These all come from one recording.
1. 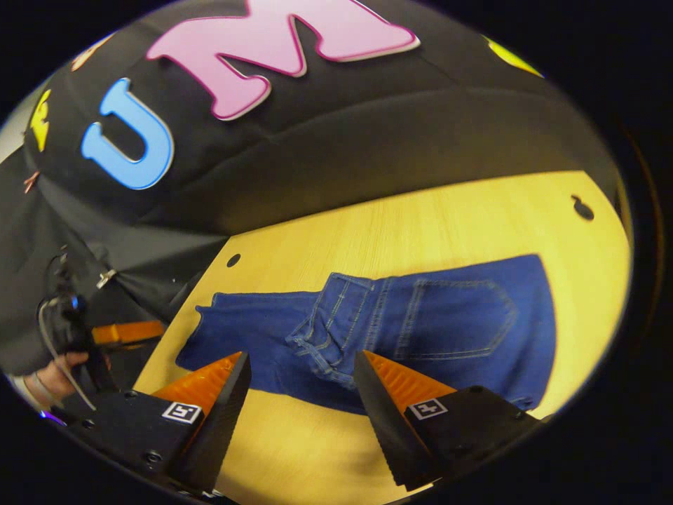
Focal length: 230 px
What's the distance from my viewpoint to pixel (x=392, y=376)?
11 cm.
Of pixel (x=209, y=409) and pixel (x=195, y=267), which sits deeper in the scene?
Pixel (x=195, y=267).
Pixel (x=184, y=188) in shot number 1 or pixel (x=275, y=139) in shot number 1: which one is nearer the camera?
Pixel (x=275, y=139) in shot number 1.
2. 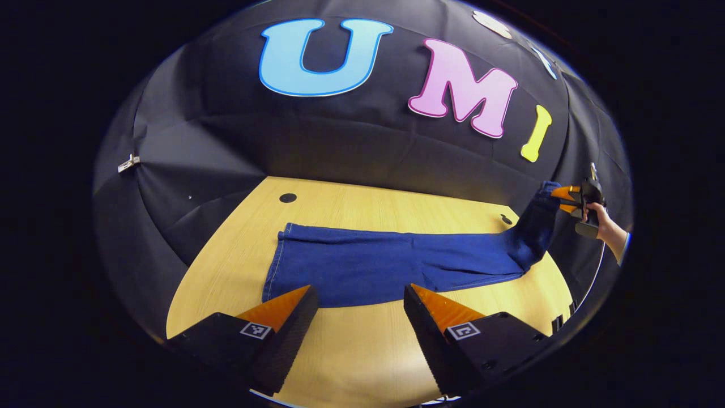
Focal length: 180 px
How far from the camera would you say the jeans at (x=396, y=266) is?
35 cm.
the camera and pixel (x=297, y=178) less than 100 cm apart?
Yes.
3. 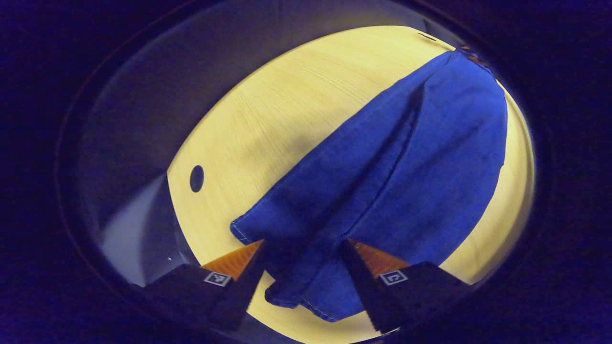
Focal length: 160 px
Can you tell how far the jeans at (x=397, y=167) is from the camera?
14 cm.
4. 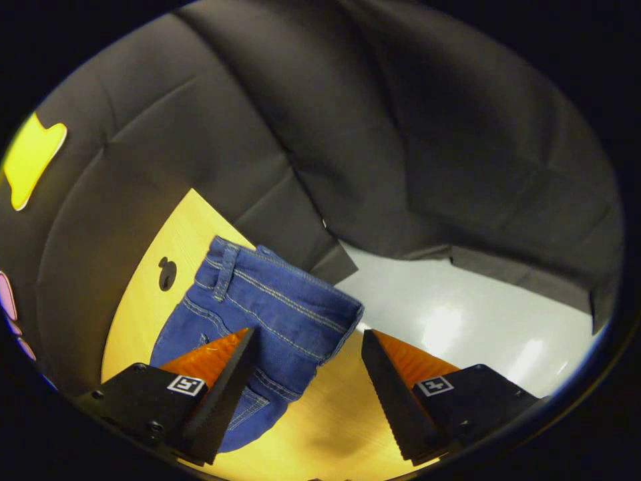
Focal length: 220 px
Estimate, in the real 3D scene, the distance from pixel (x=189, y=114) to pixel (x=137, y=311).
40 cm.
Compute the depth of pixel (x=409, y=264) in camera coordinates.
71 cm.
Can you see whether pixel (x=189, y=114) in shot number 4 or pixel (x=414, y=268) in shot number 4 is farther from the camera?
Pixel (x=414, y=268) in shot number 4.
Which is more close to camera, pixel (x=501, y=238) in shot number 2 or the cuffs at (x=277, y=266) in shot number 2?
The cuffs at (x=277, y=266) in shot number 2.
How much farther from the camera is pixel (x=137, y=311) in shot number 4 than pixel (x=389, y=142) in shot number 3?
10 cm.
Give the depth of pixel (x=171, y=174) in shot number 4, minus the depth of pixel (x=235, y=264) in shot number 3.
20 cm.
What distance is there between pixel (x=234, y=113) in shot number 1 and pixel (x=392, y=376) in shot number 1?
41 cm.
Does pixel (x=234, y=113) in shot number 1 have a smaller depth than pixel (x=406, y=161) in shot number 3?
No.
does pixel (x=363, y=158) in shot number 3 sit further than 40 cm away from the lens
No.
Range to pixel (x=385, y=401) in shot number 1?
9 cm.
